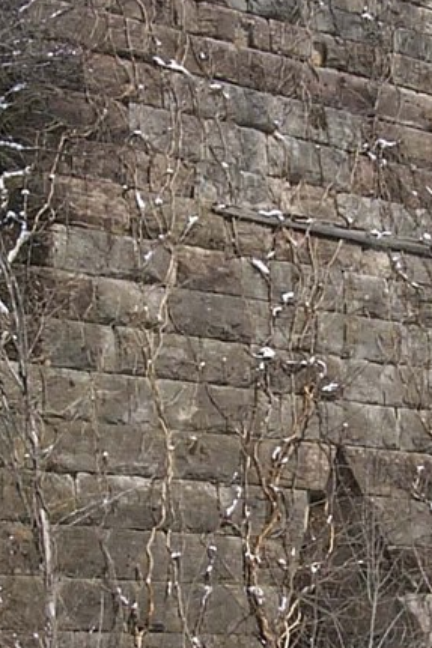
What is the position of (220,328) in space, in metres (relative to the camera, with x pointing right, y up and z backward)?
(0.02, -0.02, -7.22)

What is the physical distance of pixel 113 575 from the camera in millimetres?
6532

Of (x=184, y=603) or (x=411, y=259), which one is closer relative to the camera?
(x=184, y=603)

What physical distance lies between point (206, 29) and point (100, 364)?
2.14 metres

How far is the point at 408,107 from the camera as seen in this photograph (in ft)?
27.5

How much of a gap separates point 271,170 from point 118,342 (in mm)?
1474

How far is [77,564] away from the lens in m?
6.45

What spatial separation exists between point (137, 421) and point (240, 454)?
58cm

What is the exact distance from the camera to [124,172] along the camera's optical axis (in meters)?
7.22

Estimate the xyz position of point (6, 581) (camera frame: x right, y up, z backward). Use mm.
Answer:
(-939, -1153, -6286)

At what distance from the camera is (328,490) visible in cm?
729

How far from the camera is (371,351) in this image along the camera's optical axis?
7.61 m

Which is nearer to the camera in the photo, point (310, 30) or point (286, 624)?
point (286, 624)

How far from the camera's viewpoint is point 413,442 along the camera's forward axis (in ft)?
24.8

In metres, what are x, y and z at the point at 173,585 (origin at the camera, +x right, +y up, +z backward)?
(-0.20, -1.25, -6.65)

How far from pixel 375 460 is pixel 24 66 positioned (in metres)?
2.69

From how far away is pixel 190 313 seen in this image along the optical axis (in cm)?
716

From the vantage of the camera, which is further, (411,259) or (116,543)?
(411,259)

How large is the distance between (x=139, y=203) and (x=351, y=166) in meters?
1.44

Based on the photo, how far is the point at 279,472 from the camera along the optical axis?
7.12 m

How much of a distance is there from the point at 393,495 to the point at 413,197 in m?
1.82
